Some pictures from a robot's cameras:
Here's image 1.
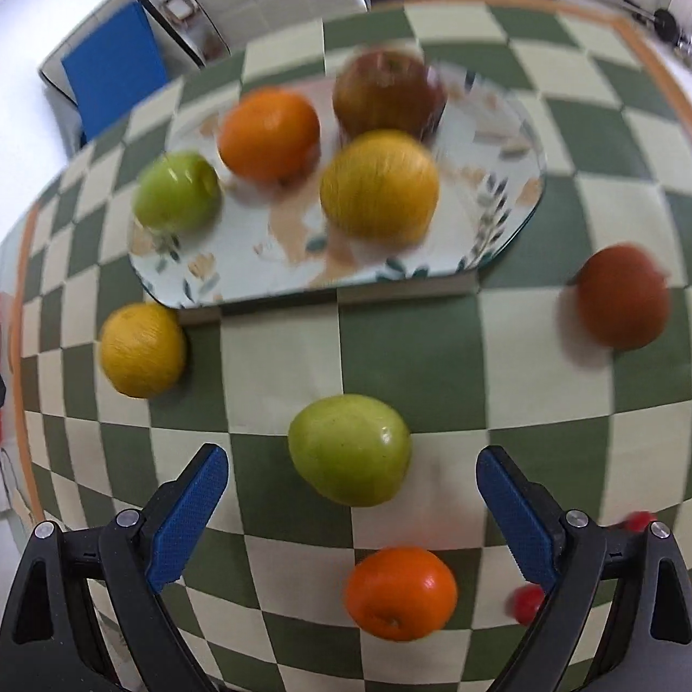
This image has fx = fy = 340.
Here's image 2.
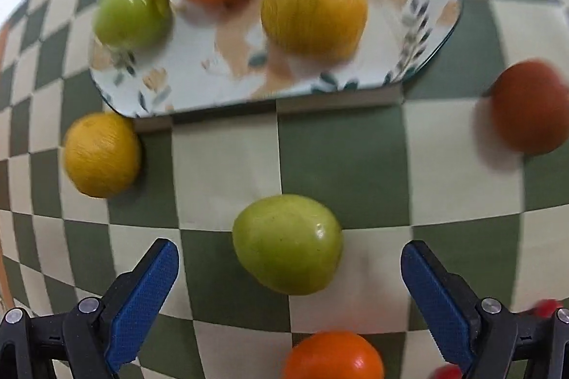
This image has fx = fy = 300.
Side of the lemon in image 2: left.
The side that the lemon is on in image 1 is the left.
